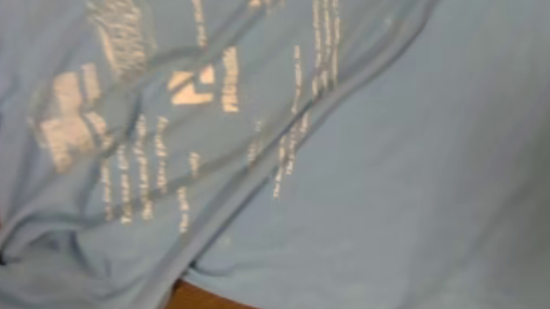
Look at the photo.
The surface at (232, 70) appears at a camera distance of 0.45 metres.
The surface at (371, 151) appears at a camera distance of 0.41 metres.
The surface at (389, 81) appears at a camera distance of 0.40 metres.
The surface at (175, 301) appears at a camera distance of 0.50 metres.
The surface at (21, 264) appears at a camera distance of 0.56 metres.
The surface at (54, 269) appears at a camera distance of 0.55 metres.
